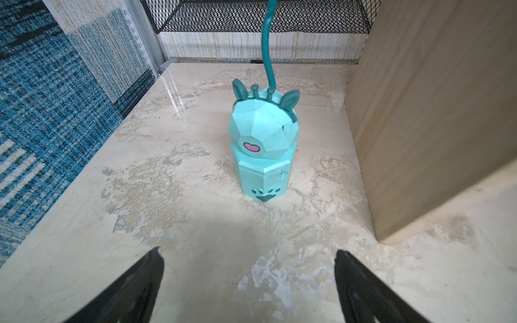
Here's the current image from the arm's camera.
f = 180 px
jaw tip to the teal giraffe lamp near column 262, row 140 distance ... 73 millimeters.
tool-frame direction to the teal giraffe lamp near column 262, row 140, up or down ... Up.
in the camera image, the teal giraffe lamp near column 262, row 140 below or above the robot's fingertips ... Above.
